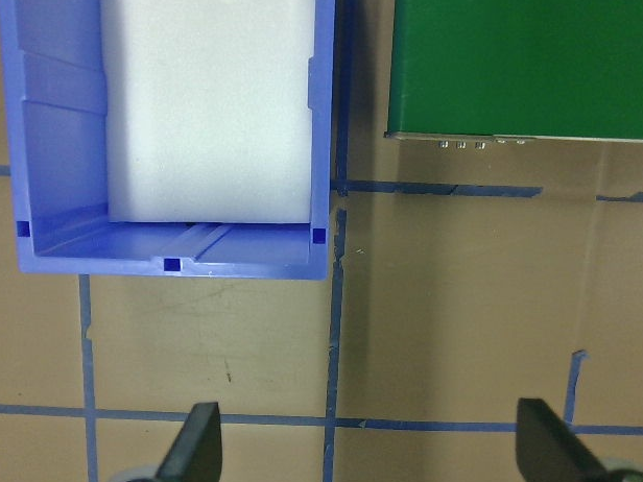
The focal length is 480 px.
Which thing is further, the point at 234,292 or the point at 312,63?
the point at 234,292

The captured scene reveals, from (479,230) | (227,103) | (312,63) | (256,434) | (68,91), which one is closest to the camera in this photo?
(312,63)

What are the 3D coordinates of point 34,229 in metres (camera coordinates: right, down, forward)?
(-0.189, -0.008, 0.321)

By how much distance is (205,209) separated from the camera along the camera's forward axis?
41.6cm

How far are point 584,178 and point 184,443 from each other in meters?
0.430

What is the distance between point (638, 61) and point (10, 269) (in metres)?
0.565

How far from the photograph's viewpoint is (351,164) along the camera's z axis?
437 mm

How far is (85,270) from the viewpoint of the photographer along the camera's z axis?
0.325m

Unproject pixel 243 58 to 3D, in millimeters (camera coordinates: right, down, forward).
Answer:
(-63, -148, 394)

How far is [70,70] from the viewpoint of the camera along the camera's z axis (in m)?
0.351

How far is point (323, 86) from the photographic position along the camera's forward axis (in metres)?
0.300

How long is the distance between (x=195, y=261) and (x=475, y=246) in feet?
0.857

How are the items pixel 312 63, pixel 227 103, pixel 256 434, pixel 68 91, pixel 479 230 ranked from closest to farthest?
pixel 312 63
pixel 68 91
pixel 227 103
pixel 479 230
pixel 256 434

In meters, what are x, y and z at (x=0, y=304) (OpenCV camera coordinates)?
(-0.311, 0.061, 0.473)

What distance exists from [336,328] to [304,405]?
88 mm

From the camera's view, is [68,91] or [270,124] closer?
[68,91]

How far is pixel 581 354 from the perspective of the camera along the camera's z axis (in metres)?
0.468

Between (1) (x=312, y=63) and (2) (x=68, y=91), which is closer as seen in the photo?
(1) (x=312, y=63)

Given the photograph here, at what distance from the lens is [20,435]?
50.1 cm

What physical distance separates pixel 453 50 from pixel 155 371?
0.399 metres

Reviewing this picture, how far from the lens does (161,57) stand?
1.297ft

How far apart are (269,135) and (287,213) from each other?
67 mm

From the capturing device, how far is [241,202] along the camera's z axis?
1.360ft
